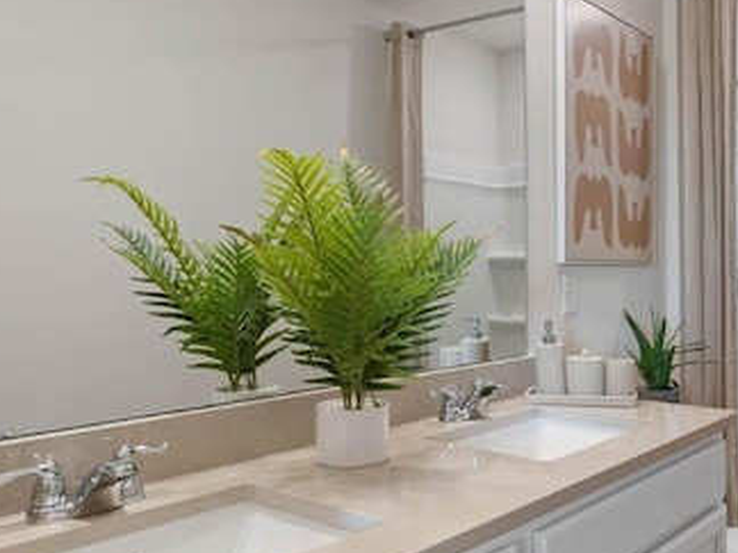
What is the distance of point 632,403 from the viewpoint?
1747 millimetres

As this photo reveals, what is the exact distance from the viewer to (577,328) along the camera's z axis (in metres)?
2.19

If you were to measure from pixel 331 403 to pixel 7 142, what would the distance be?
2.00 ft

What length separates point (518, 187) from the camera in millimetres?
1998

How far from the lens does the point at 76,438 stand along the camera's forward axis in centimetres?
118

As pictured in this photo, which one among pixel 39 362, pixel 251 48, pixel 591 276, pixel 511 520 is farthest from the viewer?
pixel 591 276

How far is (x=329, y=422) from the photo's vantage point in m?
1.28

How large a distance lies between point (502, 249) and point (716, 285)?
89 cm

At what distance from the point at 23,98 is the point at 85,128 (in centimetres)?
9

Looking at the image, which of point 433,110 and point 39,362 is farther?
point 433,110

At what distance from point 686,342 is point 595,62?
0.97 meters

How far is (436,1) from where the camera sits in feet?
5.78

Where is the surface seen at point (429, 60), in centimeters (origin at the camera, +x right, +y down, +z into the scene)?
(14, -50, 176)

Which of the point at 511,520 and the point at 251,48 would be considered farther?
the point at 251,48

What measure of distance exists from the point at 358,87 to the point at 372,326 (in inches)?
22.9

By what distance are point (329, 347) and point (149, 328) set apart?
28cm

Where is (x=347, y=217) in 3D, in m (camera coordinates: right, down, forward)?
(-0.03, -0.09, 1.20)

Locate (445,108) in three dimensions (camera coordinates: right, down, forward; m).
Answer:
(0.19, -0.40, 1.81)

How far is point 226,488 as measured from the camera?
1.18 meters

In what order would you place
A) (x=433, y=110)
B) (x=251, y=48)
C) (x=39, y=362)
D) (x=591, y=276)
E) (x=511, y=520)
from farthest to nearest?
(x=591, y=276), (x=433, y=110), (x=251, y=48), (x=39, y=362), (x=511, y=520)

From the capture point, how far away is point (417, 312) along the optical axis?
131 centimetres

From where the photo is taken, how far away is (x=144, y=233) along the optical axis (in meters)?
1.28
